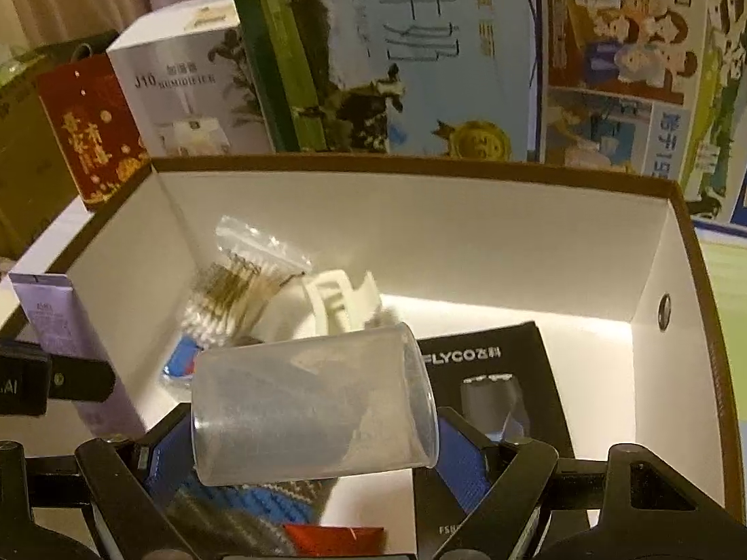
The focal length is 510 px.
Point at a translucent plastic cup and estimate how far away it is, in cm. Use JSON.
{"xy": [344, 404], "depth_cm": 12.8}
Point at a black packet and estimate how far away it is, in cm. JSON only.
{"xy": [495, 377], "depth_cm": 24.5}
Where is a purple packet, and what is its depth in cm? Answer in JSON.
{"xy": [53, 309], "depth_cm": 20.0}
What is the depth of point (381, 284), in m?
0.348
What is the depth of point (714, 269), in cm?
30.9
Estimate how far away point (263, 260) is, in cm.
33.4
